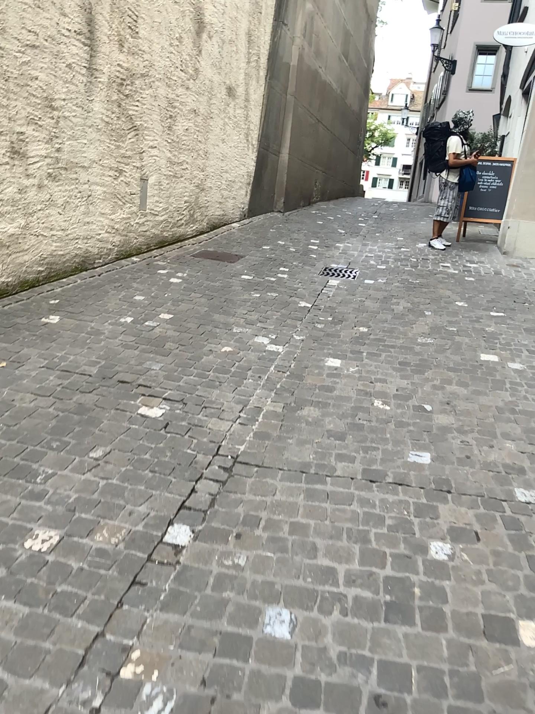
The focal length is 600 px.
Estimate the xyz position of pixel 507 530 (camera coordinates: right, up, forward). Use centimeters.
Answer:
(88, -66, 218)

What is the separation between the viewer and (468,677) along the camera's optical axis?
158 cm

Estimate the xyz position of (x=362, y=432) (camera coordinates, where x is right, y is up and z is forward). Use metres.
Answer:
(0.46, -0.40, 2.87)

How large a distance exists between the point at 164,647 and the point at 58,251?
3642 millimetres

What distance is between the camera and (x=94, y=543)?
1.97 metres

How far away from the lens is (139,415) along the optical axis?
2828 mm

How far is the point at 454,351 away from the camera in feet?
13.1

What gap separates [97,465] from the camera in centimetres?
239

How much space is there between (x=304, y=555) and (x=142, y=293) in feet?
10.2

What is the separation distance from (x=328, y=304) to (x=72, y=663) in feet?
12.1

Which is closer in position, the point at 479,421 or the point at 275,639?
the point at 275,639

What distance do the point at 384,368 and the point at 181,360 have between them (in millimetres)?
1237

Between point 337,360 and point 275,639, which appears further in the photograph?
point 337,360

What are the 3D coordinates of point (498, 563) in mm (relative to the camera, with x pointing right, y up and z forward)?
(781, -719, 2002)

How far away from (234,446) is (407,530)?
87 cm

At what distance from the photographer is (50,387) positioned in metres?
2.99

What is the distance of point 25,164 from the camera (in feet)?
13.6

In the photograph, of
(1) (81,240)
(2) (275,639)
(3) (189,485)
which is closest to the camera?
(2) (275,639)

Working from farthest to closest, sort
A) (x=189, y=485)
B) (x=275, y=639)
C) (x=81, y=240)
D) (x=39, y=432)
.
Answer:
1. (x=81, y=240)
2. (x=39, y=432)
3. (x=189, y=485)
4. (x=275, y=639)

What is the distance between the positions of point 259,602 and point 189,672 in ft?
1.01

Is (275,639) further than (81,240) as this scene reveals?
No

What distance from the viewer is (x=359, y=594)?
1833 mm

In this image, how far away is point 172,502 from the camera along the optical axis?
7.32ft
